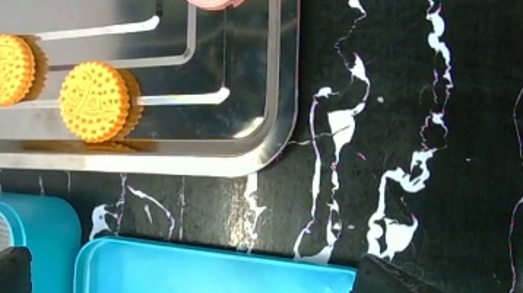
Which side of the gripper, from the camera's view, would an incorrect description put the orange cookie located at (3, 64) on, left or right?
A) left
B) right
B

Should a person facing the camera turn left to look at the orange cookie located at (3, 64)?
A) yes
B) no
B

